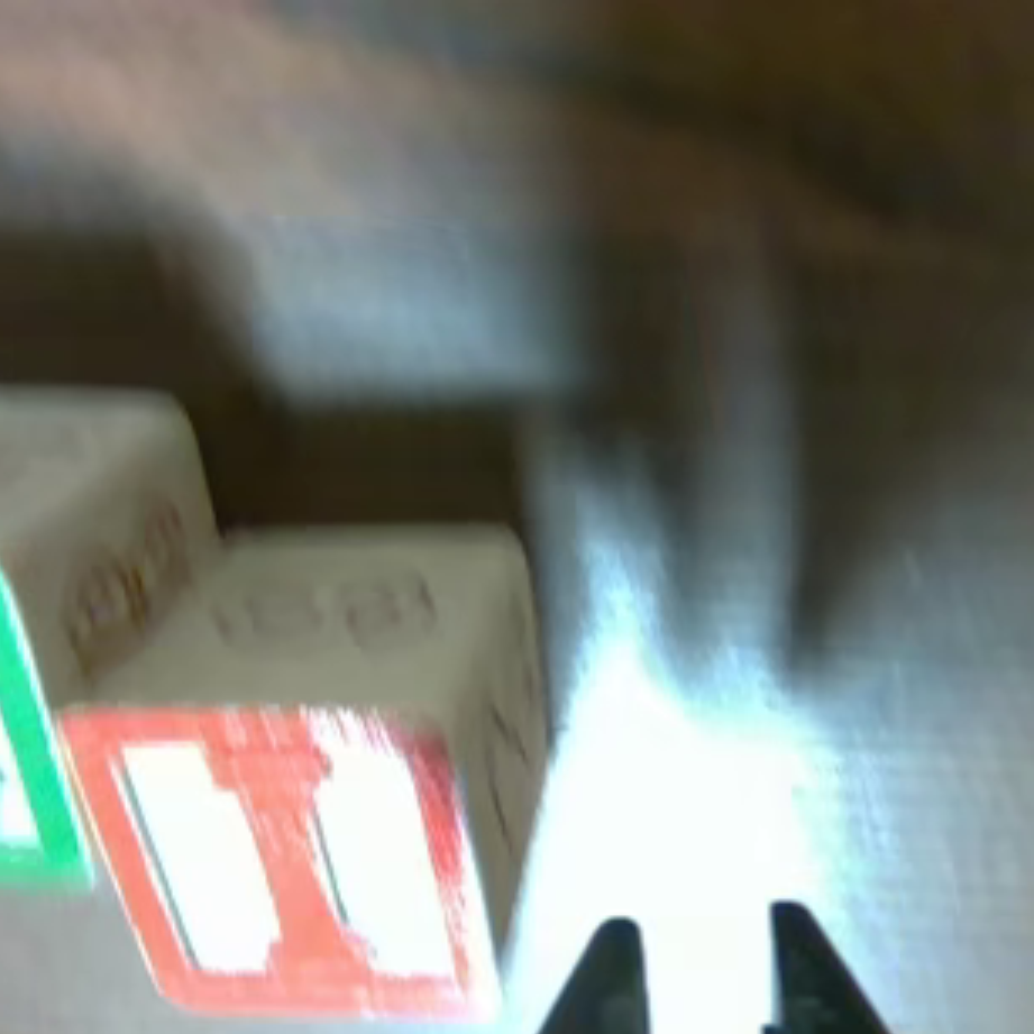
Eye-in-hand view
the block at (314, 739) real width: 4 cm.
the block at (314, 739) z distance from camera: 8 cm.
